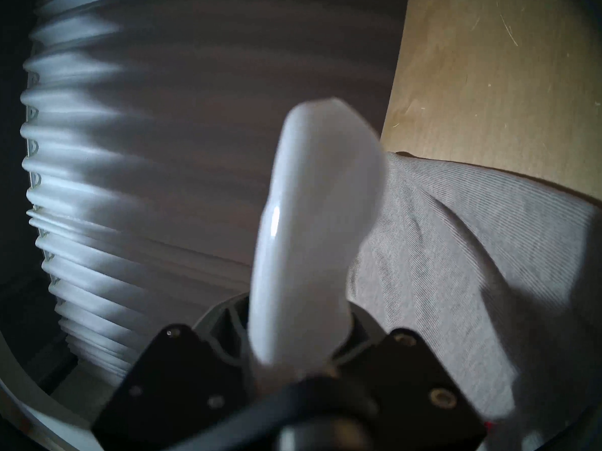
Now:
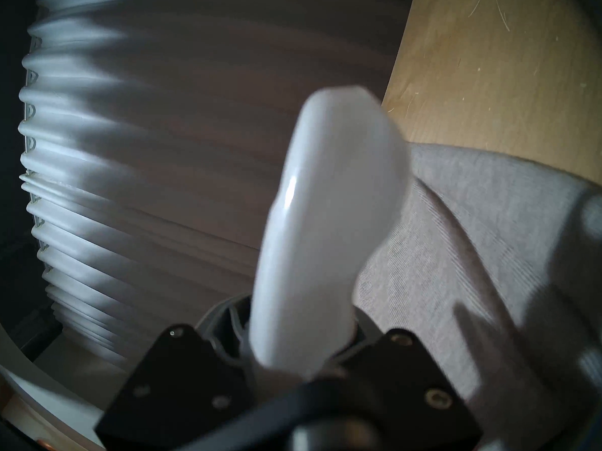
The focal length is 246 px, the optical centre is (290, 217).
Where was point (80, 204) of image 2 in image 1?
[89, 236]
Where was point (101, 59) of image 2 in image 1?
[100, 93]
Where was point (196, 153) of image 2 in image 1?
[202, 179]
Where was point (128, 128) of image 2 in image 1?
[133, 159]
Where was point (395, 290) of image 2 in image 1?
[426, 312]
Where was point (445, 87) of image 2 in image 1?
[453, 103]
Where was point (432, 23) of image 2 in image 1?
[431, 37]
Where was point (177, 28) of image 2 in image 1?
[174, 58]
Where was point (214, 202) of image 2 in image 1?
[223, 226]
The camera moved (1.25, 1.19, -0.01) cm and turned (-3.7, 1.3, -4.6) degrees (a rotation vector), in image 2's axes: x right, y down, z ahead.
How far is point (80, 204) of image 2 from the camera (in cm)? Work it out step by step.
Same point in image 1: (89, 236)
Lens distortion: too large to triangulate
Depth ~ 137.1 cm
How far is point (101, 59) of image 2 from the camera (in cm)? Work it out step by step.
Same point in image 1: (100, 93)
Lens distortion: too large to triangulate
Depth ~ 105.1 cm
